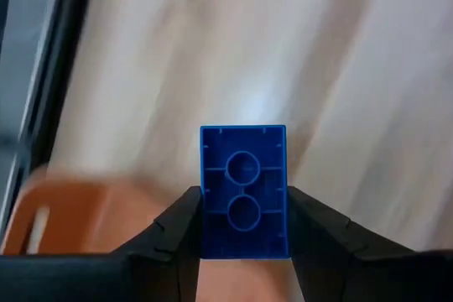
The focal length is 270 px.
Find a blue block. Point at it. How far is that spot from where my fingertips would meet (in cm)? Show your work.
Where the fingertips would meet: pixel (241, 200), depth ≈ 11.0 cm
Blue block: pixel (244, 192), depth ≈ 9.9 cm
Forward = object depth − fingertip depth = 9.9 − 11.0 = -1.1 cm
Right of the fingertips ≈ 0.0 cm
Down from the fingertips ≈ -0.5 cm
Distance = √(forward² + right² + down²) = √((-1.1)² + 0.0² + (-0.5)²) = 1.2 cm
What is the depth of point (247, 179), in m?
0.100
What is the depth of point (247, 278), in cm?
22.3
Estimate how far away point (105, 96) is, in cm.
24.9
